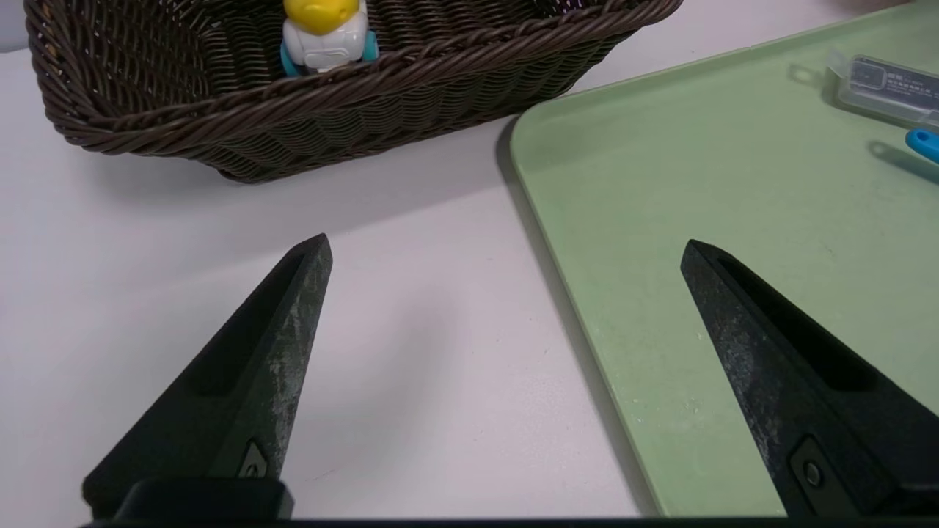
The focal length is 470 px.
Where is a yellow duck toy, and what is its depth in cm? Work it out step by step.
Position in the image: (327, 35)
Edges: (283, 38), (375, 38)
Size in pixels = 375 - 283 = 92 px
True size ~ 5.3 cm
Distance from the camera = focal length * true size / size in pixels = 470 * 5.3 / 92 = 27.1 cm
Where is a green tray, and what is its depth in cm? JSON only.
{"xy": [709, 152], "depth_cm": 29.8}
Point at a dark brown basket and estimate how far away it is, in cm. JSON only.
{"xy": [164, 85], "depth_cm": 26.5}
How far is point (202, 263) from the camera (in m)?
0.28
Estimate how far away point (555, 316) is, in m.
0.26
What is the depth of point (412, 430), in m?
0.24
